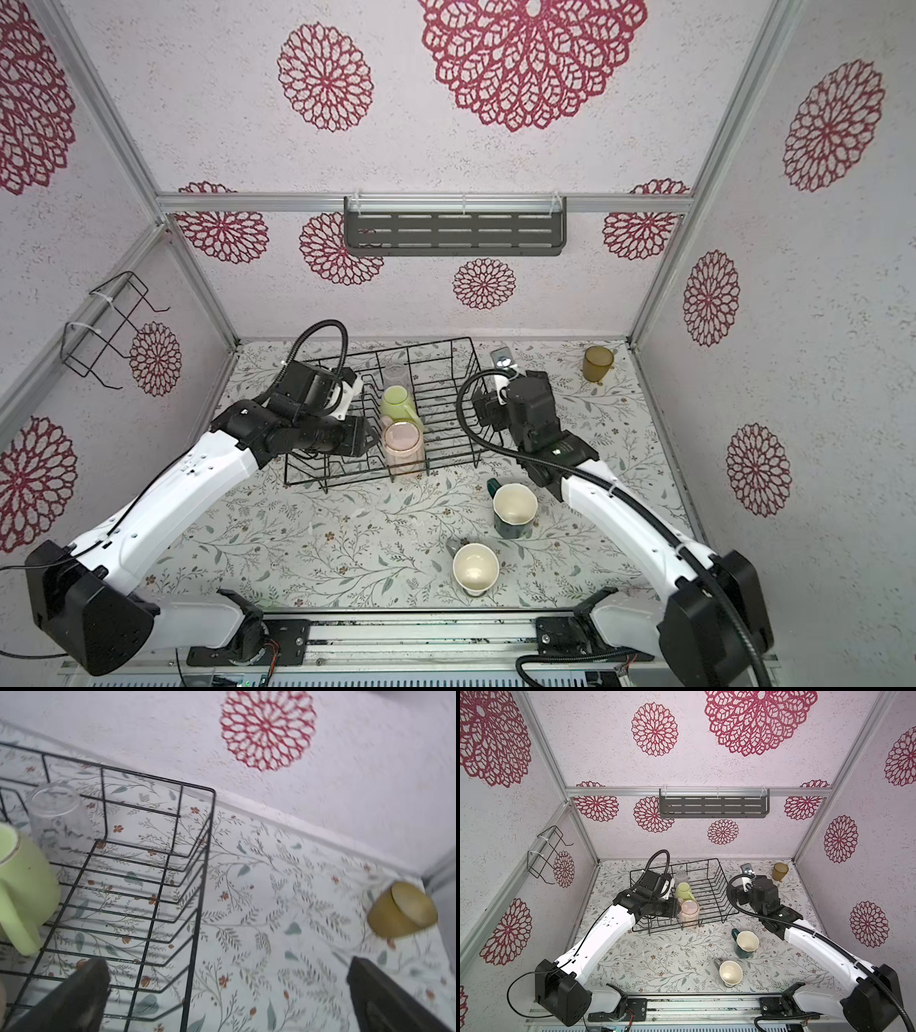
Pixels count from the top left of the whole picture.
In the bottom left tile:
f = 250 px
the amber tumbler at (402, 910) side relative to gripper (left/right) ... right
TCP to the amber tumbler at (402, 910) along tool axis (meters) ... 0.210
